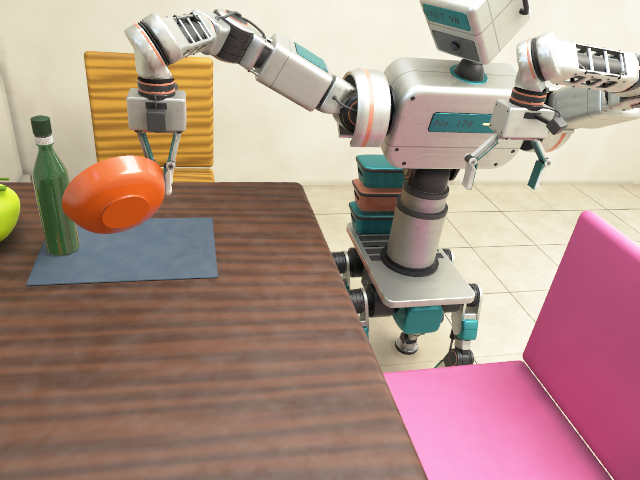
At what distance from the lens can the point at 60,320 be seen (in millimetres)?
1027

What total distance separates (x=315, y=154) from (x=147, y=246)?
220.9 centimetres

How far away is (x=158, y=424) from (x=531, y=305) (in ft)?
7.067

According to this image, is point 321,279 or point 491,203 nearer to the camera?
point 321,279

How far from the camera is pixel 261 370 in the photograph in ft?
3.178

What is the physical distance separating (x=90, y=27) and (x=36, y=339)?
2.262 m

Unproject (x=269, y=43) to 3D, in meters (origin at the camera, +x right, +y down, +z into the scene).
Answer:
(-0.115, -0.448, 1.190)

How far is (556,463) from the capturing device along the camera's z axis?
1208 mm

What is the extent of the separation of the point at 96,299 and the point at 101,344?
0.142 metres

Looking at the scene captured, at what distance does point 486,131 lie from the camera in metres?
1.388

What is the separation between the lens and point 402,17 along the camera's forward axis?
3.032 m

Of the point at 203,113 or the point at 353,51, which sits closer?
the point at 203,113

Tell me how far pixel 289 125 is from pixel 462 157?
1.938 meters

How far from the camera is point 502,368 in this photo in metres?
1.461

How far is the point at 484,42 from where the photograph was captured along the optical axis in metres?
1.192

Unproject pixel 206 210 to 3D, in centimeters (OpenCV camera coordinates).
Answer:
(-31.8, -8.3, 146.4)

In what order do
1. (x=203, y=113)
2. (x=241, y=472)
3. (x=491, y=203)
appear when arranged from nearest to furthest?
(x=241, y=472), (x=203, y=113), (x=491, y=203)

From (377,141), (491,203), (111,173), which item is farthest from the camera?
(491,203)

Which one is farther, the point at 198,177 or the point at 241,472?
the point at 198,177

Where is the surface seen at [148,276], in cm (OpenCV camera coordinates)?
(-38.4, 8.2, 116.9)

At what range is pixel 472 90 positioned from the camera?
1297mm

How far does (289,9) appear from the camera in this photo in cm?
287.6

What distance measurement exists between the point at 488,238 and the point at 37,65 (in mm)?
2676
